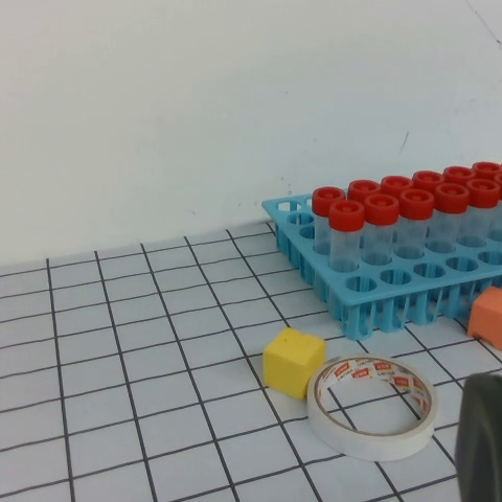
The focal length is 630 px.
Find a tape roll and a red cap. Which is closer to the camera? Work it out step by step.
Tape roll: pixel (348, 441), depth ≈ 42.7 cm
Red cap: pixel (325, 196), depth ≈ 55.1 cm
Depths: 42.7 < 55.1
Closer to the camera: tape roll
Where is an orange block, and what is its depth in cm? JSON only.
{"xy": [500, 313], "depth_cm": 51.6}
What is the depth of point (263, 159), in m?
0.69
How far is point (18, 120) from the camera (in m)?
0.58
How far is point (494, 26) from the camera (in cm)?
70.7
